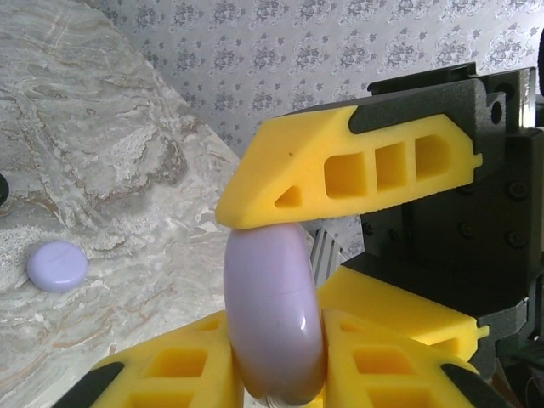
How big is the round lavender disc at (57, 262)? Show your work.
Actual span ~ 4.7 cm
Opposite edges: (57, 241), (57, 291)
Span in pixels = 291 - 241 = 50 px
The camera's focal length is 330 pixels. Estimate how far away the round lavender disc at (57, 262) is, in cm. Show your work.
Depth = focal length * actual span / span in pixels = 330 * 4.7 / 50 = 31.0 cm
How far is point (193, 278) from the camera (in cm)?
43.6
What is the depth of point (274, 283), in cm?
6.8
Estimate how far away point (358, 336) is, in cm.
7.3
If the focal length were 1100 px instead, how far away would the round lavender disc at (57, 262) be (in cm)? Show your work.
Depth = focal length * actual span / span in pixels = 1100 * 4.7 / 50 = 103.4 cm
